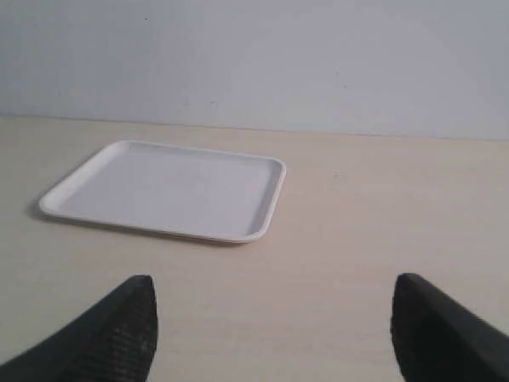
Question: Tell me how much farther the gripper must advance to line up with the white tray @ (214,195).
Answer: 0.381 m.

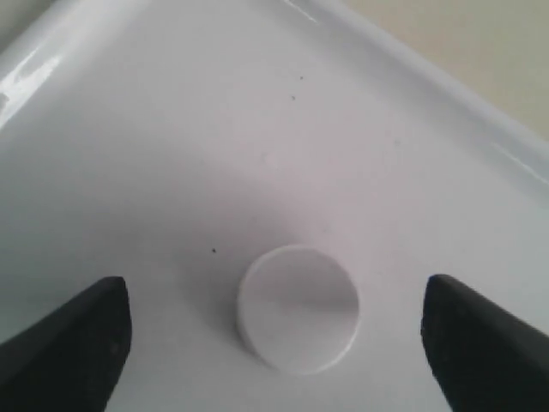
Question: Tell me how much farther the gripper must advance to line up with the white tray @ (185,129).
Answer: 0.059 m.

